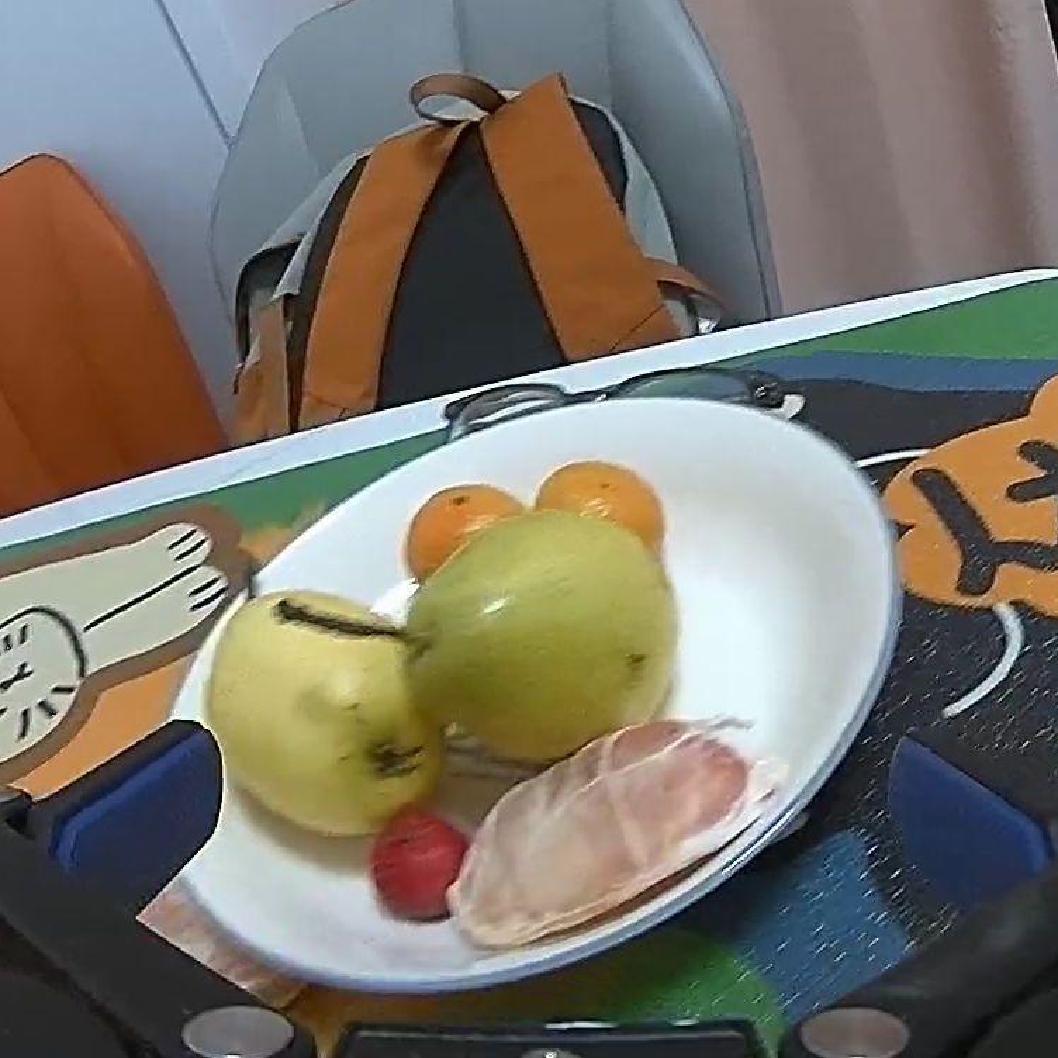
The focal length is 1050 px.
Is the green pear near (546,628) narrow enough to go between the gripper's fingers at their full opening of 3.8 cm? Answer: no
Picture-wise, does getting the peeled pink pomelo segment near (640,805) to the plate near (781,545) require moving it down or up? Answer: up
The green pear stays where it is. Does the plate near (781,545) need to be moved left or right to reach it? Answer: left
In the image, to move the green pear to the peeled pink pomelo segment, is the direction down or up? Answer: down
